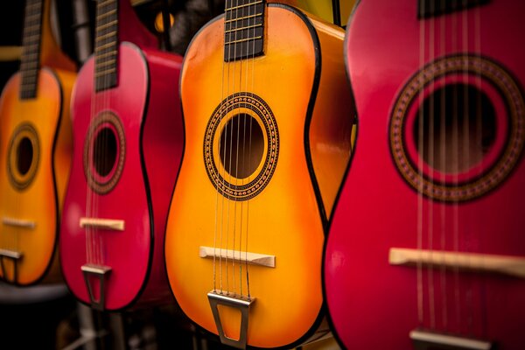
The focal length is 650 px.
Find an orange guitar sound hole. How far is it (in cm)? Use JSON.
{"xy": [237, 148], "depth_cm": 51.2}
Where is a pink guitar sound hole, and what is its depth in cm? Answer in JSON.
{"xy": [104, 152], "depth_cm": 65.7}
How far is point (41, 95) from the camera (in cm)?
74.3
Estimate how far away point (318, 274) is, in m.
0.479
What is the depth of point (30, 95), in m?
0.752
